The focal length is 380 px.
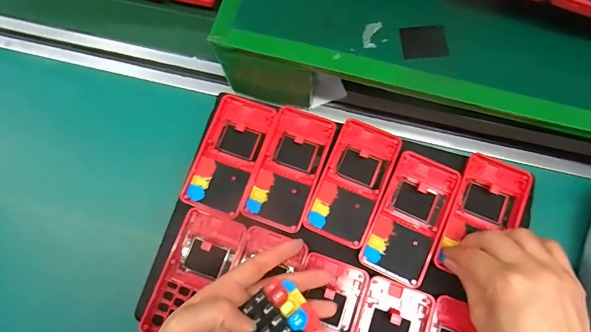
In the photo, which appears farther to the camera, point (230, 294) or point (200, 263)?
point (200, 263)

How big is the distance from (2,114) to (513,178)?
0.651 m

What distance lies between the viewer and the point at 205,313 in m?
0.269

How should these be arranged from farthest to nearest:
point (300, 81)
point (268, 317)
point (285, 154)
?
point (285, 154), point (300, 81), point (268, 317)

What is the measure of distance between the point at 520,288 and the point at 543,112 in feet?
0.494

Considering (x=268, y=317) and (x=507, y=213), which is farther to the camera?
(x=507, y=213)

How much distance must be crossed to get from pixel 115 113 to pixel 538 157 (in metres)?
0.651

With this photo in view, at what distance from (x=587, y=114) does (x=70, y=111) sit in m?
0.688

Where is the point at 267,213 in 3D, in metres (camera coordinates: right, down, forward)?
(-0.028, 0.047, 0.376)

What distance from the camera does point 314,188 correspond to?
0.375m

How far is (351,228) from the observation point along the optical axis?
0.367m

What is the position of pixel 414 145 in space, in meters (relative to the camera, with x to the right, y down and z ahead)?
(0.137, -0.023, 0.431)

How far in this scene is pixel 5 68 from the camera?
1.626ft

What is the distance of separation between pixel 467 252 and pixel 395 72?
0.537ft

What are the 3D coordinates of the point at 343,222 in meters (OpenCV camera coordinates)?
(0.048, 0.055, 0.369)

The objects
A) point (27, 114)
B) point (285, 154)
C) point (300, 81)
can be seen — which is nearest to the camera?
point (300, 81)

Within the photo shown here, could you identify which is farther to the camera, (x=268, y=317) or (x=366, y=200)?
(x=366, y=200)

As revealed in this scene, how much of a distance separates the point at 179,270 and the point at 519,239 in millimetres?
305

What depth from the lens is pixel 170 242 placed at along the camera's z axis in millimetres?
372

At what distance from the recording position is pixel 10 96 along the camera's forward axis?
0.523m

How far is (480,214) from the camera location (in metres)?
0.376

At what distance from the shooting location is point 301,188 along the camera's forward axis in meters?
0.377

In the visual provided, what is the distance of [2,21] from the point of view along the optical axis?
1.527 feet
